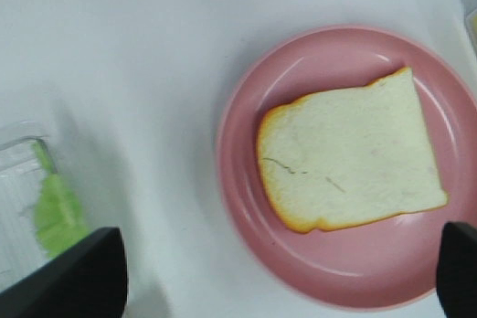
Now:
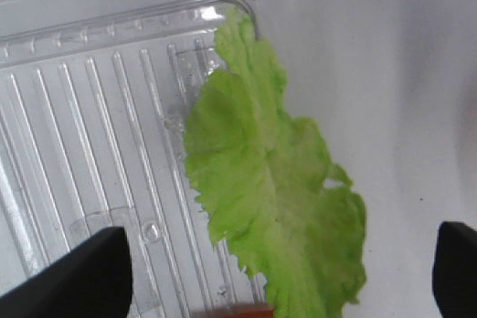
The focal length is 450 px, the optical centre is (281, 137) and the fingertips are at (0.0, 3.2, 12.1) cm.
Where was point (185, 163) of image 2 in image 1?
[38, 234]
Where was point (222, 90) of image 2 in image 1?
[51, 188]
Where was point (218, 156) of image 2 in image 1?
[53, 228]
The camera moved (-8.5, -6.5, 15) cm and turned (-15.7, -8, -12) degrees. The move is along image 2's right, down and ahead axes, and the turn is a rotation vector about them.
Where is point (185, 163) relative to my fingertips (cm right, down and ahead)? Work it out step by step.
Match in image 1: (38, 234)
Lens distortion: small
With the camera's turn undone = (38, 234) rotated by (15.7, 8, 12) degrees = (114, 65)
Disparity in y = 65 - 163 = -98 px
Pixels from centre = 65 - 137 = -72 px
Depth = (focal length · move down - pixels from centre · move ahead) / disparity = (450 · (-6.5) - (-72) · 15) / (-98) = (-2925 - (-1080)) / (-98) = -1845 / (-98) = 18.8 cm
Right of the camera = (x - centre x) · depth / focal length = (185 - 281) · 18.8 / 450 = -4.0 cm
Down from the camera = (y - centre y) · depth / focal length = (163 - 137) · 18.8 / 450 = 1.1 cm
From the fingertips = (right, down, depth) - fingertips = (-4.0, 1.1, 18.8) - (0.0, 3.2, 12.1) = (-4.0, -2.1, 6.7) cm
Is that point where the fingertips would close? no
